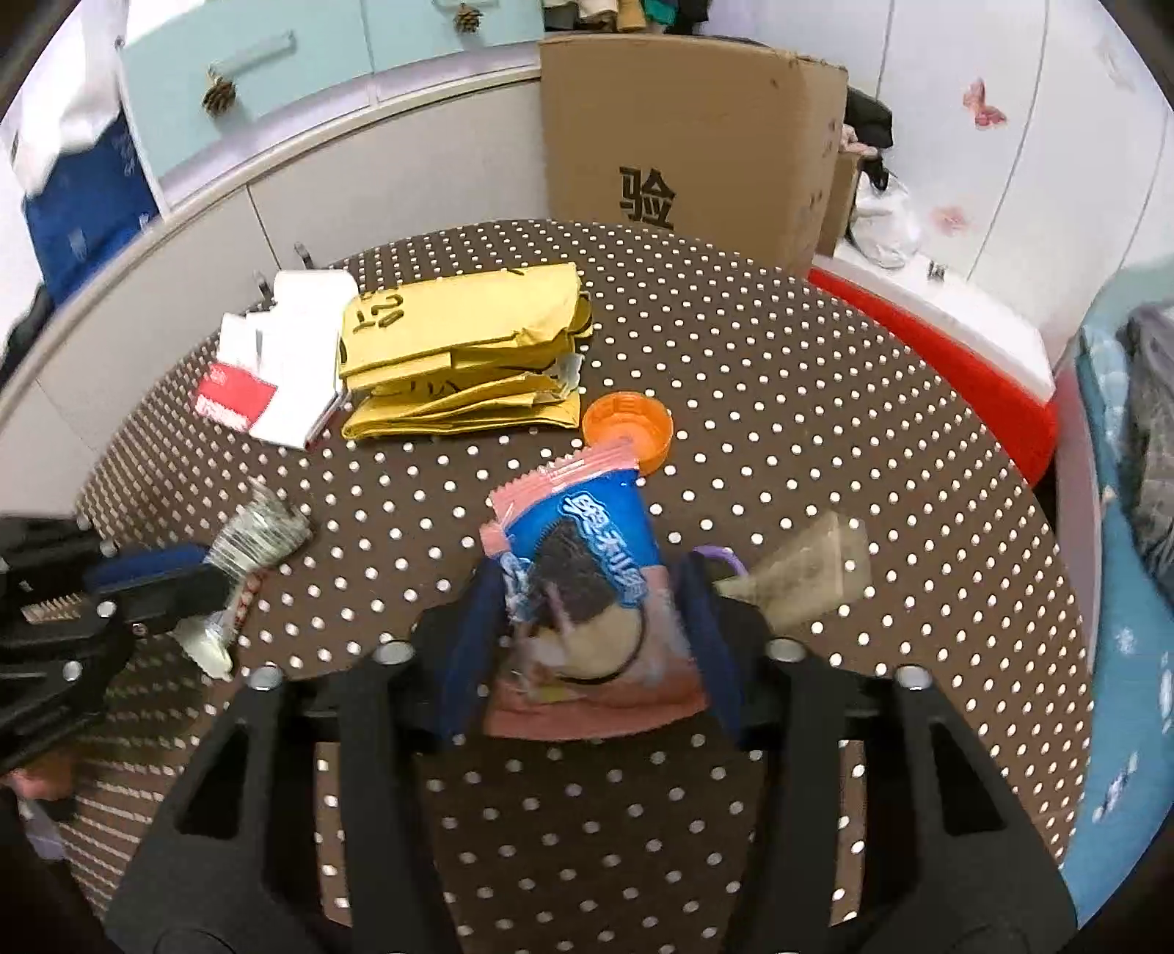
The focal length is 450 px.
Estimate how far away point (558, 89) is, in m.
0.567
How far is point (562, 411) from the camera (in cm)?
15.6
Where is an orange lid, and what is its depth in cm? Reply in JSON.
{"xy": [629, 415], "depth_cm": 15.3}
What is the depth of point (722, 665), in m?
0.073
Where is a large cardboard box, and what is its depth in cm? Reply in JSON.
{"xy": [711, 140], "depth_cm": 50.3}
